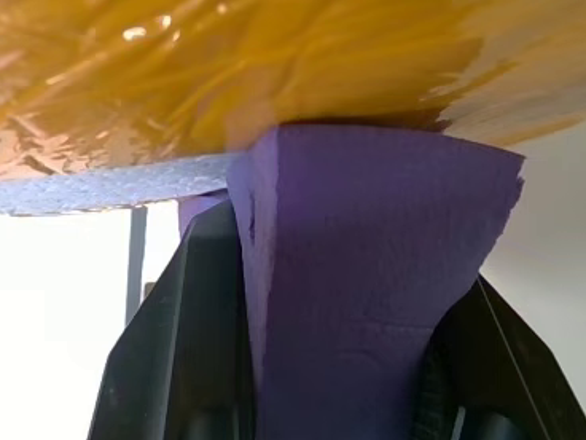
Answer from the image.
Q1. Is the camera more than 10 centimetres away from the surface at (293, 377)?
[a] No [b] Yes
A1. a

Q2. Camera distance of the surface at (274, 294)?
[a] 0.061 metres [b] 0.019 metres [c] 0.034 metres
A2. a

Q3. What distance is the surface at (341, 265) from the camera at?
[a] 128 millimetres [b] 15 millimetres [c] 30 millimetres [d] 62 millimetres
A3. d

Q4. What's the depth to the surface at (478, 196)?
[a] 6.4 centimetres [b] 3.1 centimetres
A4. a

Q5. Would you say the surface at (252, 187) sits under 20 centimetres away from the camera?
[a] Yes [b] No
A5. a

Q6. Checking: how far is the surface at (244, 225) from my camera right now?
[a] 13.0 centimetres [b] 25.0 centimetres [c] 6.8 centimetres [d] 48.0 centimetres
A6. c

